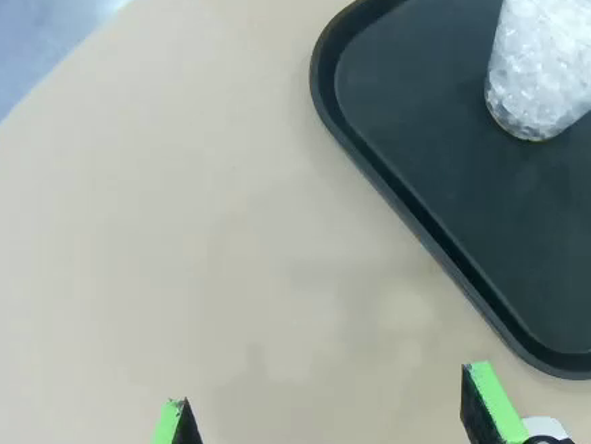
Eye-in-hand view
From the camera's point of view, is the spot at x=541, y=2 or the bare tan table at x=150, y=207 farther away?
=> The more distant is the bare tan table at x=150, y=207.
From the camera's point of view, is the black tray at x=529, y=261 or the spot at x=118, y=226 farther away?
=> The more distant is the spot at x=118, y=226.
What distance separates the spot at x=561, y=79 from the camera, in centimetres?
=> About 18.4 cm from the camera.
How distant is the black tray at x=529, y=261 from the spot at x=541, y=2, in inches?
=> approx 6.0 in
